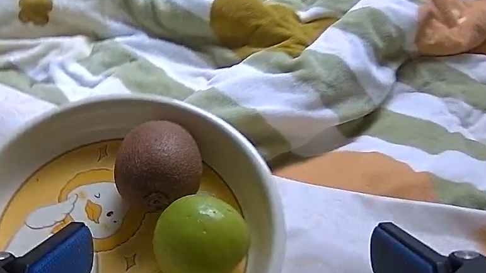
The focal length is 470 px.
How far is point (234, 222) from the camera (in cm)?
22.9
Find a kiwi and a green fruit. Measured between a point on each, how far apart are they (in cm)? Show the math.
Kiwi: pixel (157, 169), depth ≈ 26.3 cm
Green fruit: pixel (202, 237), depth ≈ 22.4 cm
Offset across the image ≈ 4.0 cm
Depth offset = 26.3 − 22.4 = 3.9 cm
Straight-line distance = √(offset across the image² + depth offset²) = √(4.0² + 3.9²) = 5.6 cm
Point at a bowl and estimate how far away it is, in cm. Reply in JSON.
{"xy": [94, 120], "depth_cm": 31.2}
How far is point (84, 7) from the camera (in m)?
0.699
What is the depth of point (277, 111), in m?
0.509
